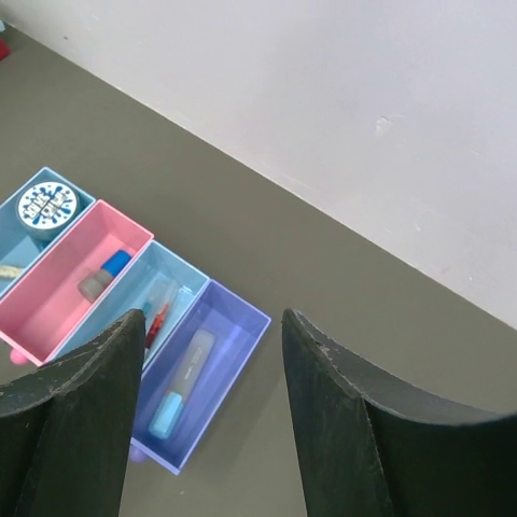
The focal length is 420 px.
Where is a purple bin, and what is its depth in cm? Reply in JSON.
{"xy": [220, 312], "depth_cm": 48.4}
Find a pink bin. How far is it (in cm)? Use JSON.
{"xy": [41, 311], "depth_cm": 46.2}
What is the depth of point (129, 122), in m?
0.59
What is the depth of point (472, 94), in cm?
35.1
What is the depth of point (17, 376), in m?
0.44
